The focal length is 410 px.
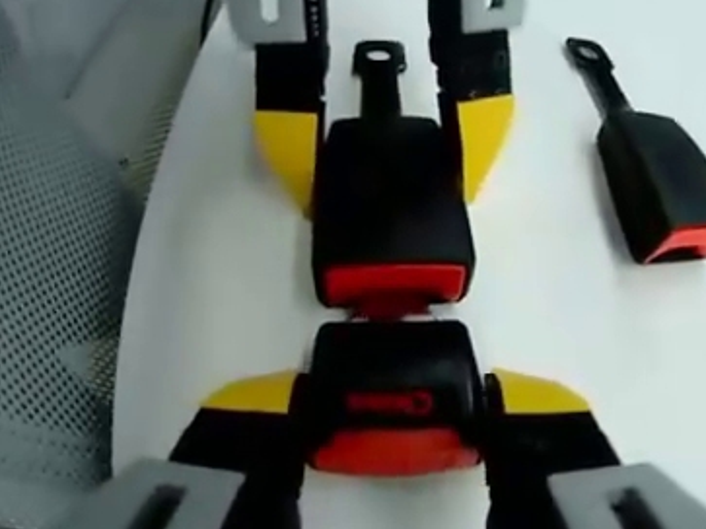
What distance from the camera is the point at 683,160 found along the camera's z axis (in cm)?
13.0

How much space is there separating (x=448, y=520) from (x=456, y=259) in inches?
3.34

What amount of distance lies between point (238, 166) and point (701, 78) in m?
0.316

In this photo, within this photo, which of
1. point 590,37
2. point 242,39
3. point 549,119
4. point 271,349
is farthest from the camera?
point 590,37

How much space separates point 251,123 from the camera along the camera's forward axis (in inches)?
7.24

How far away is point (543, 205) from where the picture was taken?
158 mm

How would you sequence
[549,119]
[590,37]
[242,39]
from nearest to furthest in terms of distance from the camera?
1. [242,39]
2. [549,119]
3. [590,37]

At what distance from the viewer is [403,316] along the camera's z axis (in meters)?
0.129

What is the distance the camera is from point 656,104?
18.3cm

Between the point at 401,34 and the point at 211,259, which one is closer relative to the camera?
the point at 211,259

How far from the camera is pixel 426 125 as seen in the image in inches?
5.88

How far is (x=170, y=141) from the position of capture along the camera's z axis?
0.182 m

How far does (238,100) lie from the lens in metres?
0.192

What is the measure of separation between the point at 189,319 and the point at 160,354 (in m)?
0.018

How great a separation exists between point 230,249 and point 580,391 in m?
0.140

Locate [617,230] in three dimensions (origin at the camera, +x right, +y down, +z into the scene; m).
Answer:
(0.113, -0.011, 0.150)

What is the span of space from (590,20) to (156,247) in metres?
0.308

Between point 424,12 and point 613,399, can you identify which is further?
point 424,12

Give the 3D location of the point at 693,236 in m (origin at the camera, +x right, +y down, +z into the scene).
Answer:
(0.133, -0.005, 0.121)

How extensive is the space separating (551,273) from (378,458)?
0.094 m

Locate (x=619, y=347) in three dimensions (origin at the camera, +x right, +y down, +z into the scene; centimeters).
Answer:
(9.9, 3.5, 13.0)

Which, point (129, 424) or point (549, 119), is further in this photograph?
point (549, 119)

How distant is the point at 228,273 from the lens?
152mm
